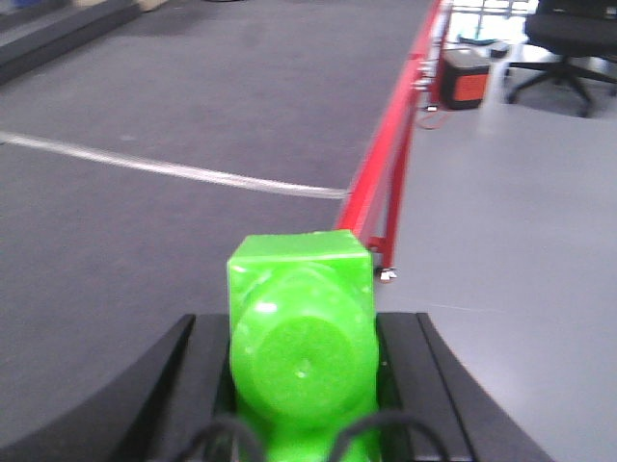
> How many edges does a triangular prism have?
Nine edges
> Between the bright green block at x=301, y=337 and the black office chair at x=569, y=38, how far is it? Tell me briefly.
Roughly 279 cm.
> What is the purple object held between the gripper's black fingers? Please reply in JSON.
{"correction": "The object between the black fingers is not purple; it is bright green."}
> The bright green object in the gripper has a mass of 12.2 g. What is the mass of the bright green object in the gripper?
The bright green object has a mass of 12.2 g.
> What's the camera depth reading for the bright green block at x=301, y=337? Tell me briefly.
9 cm from the camera.
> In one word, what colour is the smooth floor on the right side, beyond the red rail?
Grey
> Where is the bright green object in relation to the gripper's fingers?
Between the two black fingers
